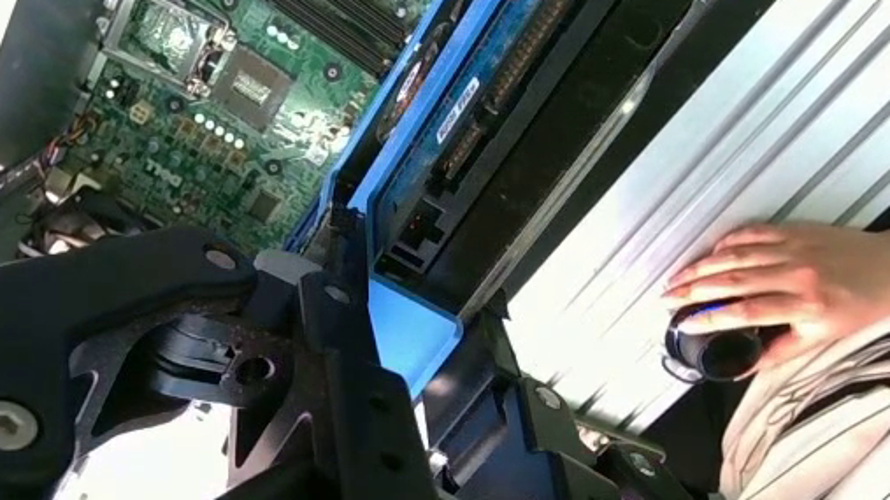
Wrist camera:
width of the processor chip at (253, 88) in scene: 40 millimeters
the processor chip at (253, 88) depth estimate: 445 millimeters
